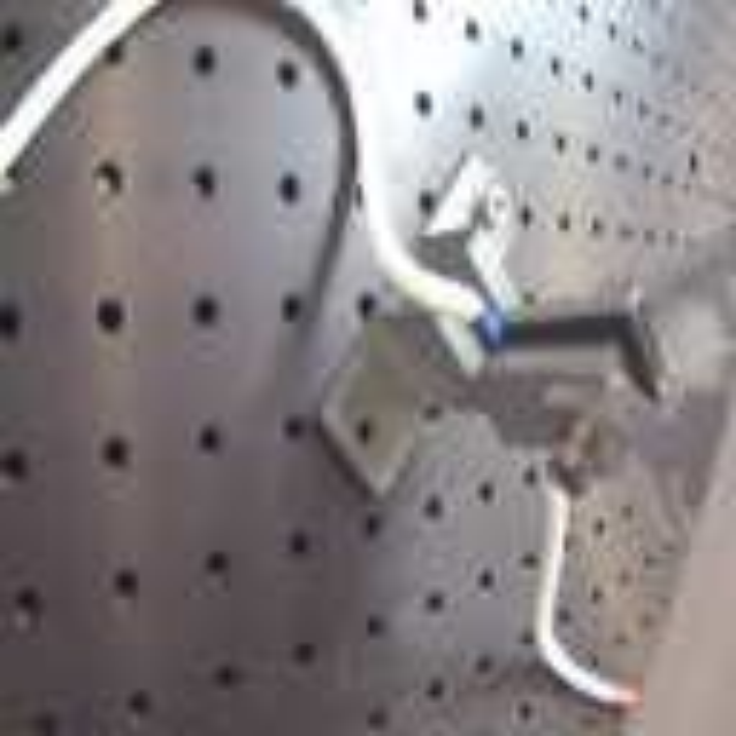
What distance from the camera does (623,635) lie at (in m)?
0.268

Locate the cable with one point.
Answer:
[393,255]

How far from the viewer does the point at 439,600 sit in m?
0.193

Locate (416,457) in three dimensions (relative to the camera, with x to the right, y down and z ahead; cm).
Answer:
(1.3, 1.9, 18.4)

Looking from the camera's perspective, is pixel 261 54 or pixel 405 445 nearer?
pixel 261 54

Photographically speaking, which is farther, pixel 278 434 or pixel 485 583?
pixel 485 583

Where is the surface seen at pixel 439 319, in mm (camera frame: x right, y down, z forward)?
(17, -10, 150)

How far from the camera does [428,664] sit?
0.621 ft

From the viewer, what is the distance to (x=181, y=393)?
14.0cm

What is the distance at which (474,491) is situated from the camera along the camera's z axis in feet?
0.654

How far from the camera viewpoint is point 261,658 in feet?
0.504

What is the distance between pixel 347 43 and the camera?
6.28 inches

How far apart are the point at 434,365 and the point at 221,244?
62mm

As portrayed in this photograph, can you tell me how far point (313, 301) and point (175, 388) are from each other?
0.137 ft

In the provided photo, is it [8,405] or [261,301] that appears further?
[261,301]

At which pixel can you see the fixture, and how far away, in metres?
[388,411], 0.172 metres

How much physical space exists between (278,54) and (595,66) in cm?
15.7

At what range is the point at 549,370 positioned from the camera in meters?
0.115

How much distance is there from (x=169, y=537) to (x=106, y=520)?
0.016 metres
